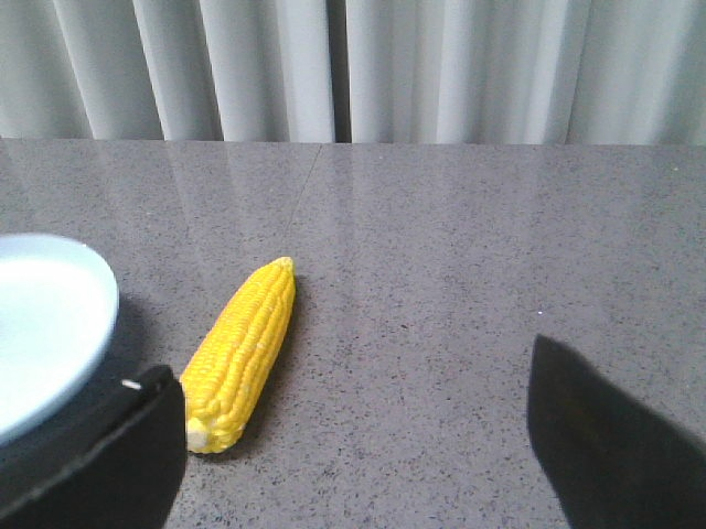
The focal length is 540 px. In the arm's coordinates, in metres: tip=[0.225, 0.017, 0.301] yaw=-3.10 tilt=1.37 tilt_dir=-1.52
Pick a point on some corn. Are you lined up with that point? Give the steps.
Corn: at (224, 377)
Where the gripper would land if lowered vertically: below the picture
Error right in the picture ≈ -0.087 m
Error up in the picture ≈ 0.148 m
Picture right, in the arm's axes = (cos(yaw), sin(yaw)) = (cos(-3.10), sin(-3.10)) = (-0.999, -0.042)
Picture up, in the arm's axes = (-sin(yaw), cos(yaw)) = (0.042, -0.999)
Move = error right × picture right + error up × picture up = -0.087 × (-0.999, -0.042) + 0.148 × (0.042, -0.999) = (0.093, -0.144) m
Goal = tip + move = (0.225, 0.017) + (0.093, -0.144) = (0.318, -0.127) m
Distance to move = √(0.093² + (-0.144)²) = 0.171 m
Lined up (within 0.02 m)? 0.171 ≥ 0.02, so no
